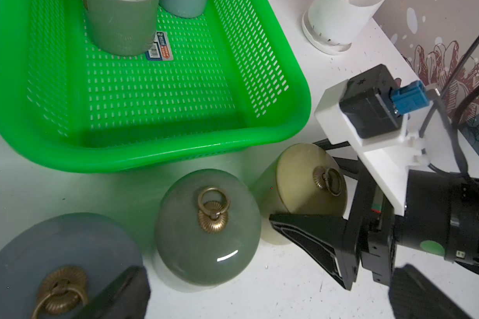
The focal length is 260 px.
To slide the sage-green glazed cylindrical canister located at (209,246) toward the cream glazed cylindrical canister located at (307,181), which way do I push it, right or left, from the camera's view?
right
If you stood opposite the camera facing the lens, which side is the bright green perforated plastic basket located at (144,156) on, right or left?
right
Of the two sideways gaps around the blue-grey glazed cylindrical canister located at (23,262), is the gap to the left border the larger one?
no
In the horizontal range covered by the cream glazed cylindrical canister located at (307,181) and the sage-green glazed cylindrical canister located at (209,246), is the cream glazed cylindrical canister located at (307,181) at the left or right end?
right
